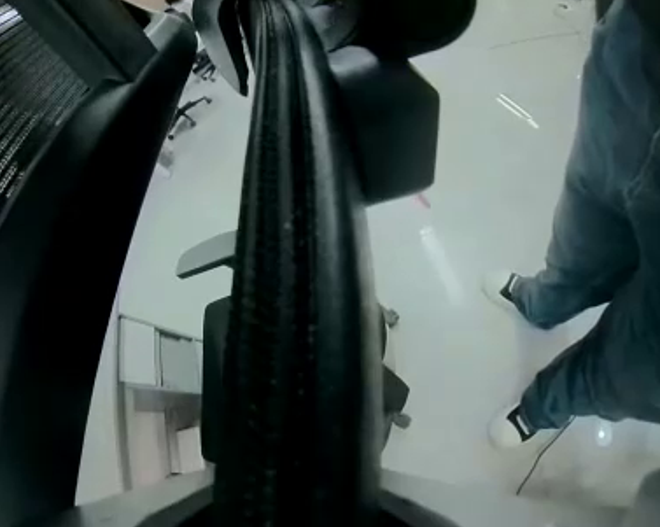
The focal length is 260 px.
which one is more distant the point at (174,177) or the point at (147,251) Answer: the point at (174,177)
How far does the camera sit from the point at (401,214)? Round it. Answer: 1.3 metres
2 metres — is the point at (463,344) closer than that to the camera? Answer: yes
